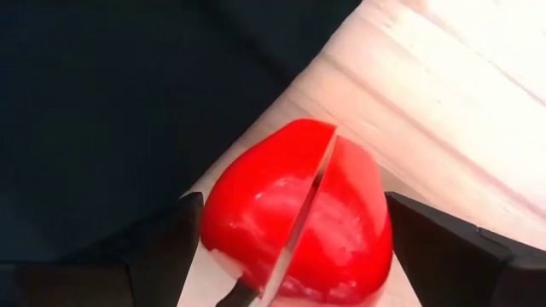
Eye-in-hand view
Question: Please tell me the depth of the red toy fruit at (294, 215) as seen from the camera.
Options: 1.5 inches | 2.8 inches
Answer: 2.8 inches

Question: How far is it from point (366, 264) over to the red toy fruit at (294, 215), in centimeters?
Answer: 2.2 centimeters

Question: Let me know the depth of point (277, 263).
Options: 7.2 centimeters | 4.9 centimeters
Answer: 7.2 centimeters

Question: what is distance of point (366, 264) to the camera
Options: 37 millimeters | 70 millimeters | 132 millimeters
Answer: 70 millimeters

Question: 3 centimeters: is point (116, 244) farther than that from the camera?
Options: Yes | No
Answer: Yes

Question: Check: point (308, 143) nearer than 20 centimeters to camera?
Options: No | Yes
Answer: Yes

